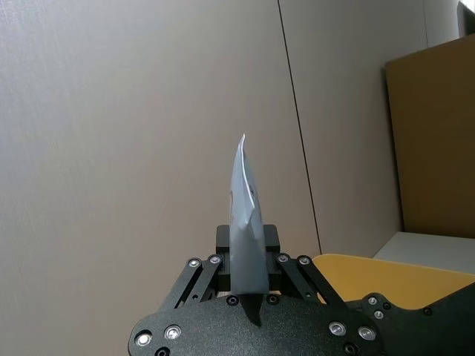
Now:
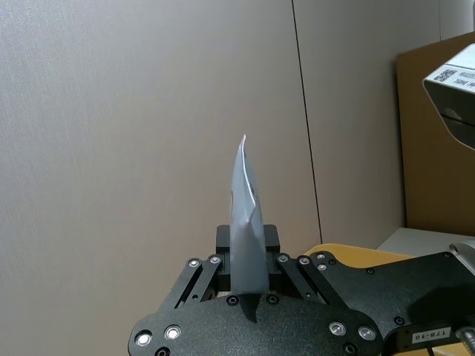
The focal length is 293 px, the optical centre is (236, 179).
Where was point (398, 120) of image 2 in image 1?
[390, 125]
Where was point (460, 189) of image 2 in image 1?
[455, 191]
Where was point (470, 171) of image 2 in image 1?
[464, 173]
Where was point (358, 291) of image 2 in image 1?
hidden
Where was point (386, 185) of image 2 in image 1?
[382, 190]
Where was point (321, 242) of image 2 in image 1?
[320, 249]
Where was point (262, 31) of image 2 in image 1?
[253, 41]
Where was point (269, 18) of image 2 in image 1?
[259, 29]
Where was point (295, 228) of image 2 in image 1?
[292, 236]
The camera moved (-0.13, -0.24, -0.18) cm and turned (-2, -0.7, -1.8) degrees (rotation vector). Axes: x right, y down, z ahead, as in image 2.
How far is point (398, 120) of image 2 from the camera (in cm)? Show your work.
Same point in image 1: (390, 125)
Lens distortion: small
Without the rotation = (390, 125) rotated by (2, 0.7, 1.8) degrees = (397, 119)
Parallax in x = 397 - 398 = -1 px, too small to triangulate
Depth: about 85.3 cm
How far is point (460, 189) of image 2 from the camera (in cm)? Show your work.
Same point in image 1: (455, 191)
Lens distortion: small
Without the rotation = (455, 191) rotated by (2, 0.7, 1.8) degrees = (460, 188)
Parallax in y = 188 - 189 = -1 px, too small to triangulate
Depth: about 76.5 cm
